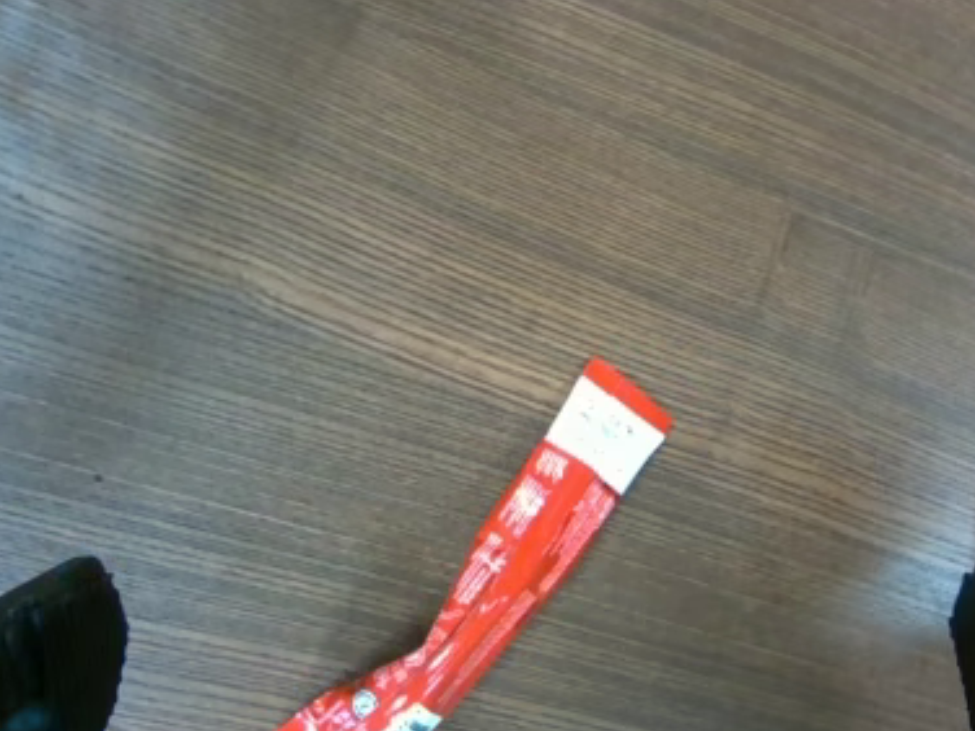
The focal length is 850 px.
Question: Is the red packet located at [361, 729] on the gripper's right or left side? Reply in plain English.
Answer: Left, no doubt.

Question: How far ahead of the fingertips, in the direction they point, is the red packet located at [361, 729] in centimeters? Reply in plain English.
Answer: 9.0 cm or so.

